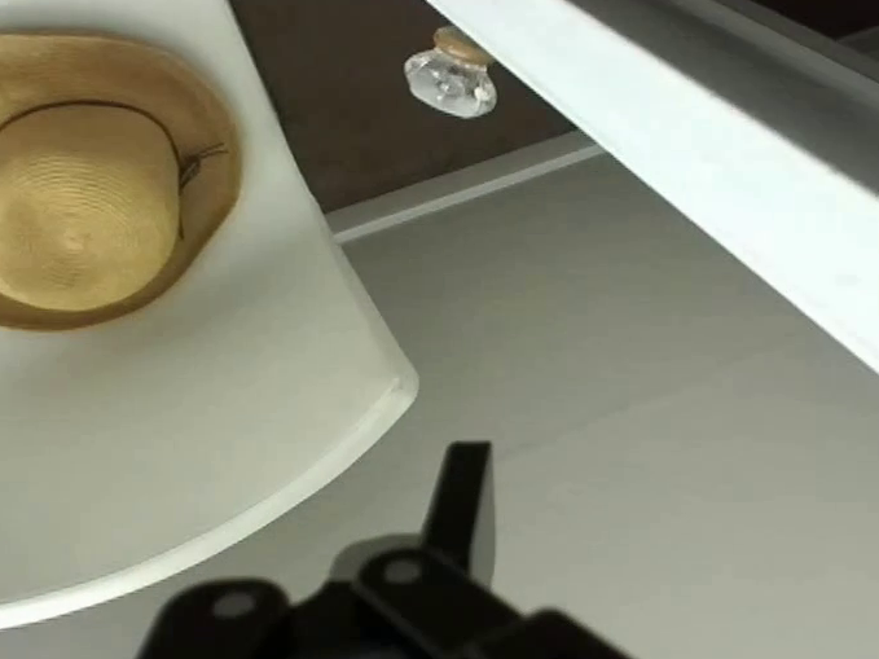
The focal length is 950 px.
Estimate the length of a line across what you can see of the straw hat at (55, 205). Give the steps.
Physical span ~ 27.8 cm
Endpoints: (55, 34), (55, 329)
Span in the image = 329 - 34 = 295 px
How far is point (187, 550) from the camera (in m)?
0.76
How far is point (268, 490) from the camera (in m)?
0.78
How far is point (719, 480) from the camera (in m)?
1.04
